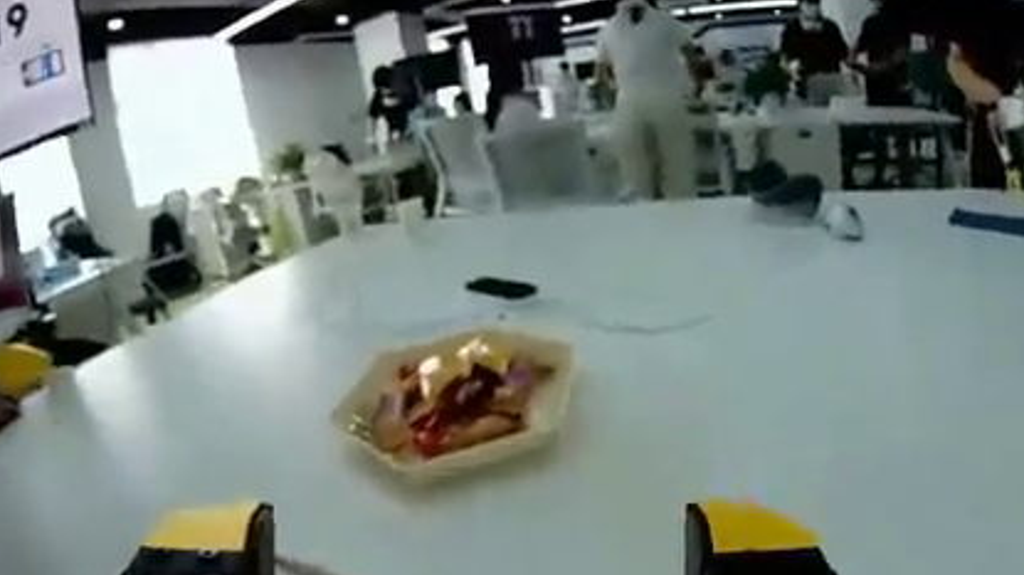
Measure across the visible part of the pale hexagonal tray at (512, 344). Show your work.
Real span: about 20.3 cm
Edge pixels: (343, 433), (572, 374)
Apparent span = sqrt((572 - 343)^2 + (433 - 374)^2) = 236 px
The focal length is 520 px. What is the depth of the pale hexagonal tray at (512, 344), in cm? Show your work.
Distance from the camera = focal length * real span / apparent span = 520 * 20.3 / 236 = 44.7 cm
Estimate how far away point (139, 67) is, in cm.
412.4
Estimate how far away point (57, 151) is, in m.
3.462
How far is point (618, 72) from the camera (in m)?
2.272
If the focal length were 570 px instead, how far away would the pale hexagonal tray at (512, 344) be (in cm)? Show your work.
Distance from the camera = focal length * real span / apparent span = 570 * 20.3 / 236 = 49.0 cm
